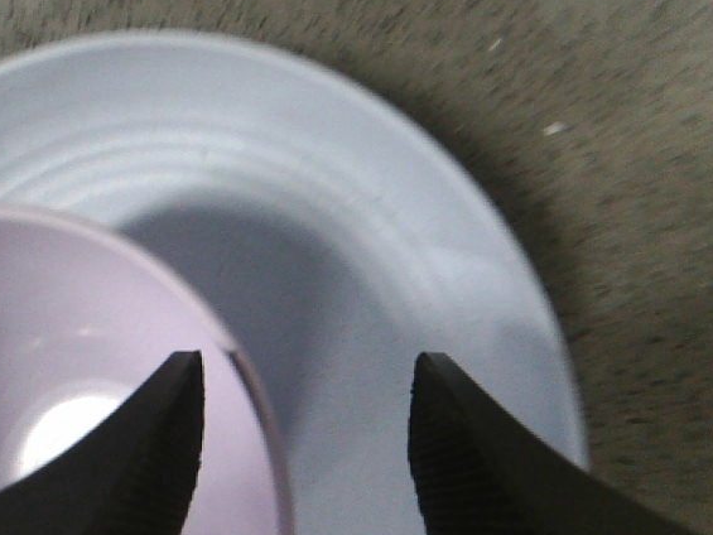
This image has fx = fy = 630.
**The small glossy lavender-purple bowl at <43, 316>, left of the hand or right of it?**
Pretty sure it's left.

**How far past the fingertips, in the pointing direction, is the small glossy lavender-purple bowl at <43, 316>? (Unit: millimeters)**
Roughly 55 mm.

